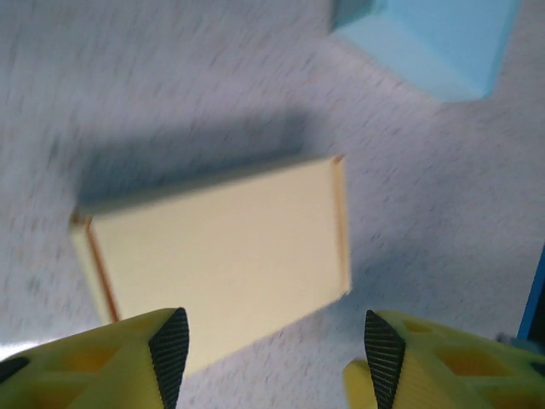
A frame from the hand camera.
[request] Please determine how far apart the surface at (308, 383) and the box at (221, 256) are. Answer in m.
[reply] 0.190 metres
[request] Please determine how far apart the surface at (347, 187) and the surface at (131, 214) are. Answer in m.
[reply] 0.177 metres
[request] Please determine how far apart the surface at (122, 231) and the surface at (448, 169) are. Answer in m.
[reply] 0.320 metres
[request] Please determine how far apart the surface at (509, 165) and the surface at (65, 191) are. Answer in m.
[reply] 0.467 metres
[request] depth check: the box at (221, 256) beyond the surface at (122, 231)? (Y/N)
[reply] Y
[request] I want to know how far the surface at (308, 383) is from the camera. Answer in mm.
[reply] 300 millimetres
